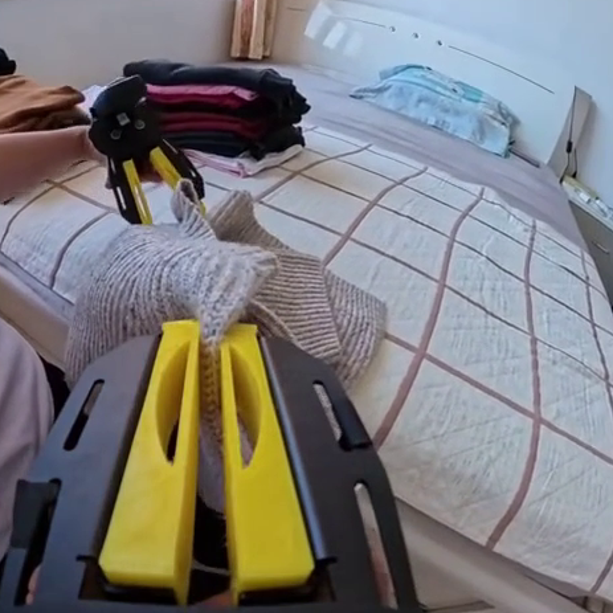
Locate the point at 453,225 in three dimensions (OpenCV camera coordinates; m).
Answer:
(0.344, -0.191, 0.845)

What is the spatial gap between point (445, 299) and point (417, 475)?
306 mm

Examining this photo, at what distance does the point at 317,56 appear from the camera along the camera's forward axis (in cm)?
223.2

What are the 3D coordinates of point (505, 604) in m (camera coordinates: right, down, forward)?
(0.316, 0.393, 0.387)

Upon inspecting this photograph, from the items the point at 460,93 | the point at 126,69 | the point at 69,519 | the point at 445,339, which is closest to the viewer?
the point at 69,519

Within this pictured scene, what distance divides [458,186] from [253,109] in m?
0.674

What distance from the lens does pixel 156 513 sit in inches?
2.26

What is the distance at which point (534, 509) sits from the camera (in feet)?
1.187

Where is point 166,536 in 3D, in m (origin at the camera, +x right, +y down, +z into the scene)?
(-0.024, 0.041, 0.054)

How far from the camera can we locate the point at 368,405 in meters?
0.413

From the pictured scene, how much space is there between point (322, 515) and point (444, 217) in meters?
0.904

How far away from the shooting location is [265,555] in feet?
0.182

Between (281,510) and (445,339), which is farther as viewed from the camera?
(445,339)

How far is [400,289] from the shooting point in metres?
0.592

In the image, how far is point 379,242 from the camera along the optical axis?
0.686 metres

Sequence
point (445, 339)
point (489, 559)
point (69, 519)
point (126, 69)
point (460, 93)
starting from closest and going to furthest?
point (69, 519)
point (489, 559)
point (445, 339)
point (126, 69)
point (460, 93)

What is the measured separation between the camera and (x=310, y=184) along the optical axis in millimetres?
820

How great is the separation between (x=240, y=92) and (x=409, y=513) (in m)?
0.777

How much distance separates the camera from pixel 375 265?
0.624m

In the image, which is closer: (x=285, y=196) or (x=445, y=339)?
(x=445, y=339)

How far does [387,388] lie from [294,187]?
1.682ft

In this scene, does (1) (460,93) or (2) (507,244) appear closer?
(2) (507,244)

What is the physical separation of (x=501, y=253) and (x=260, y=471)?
2.904 ft
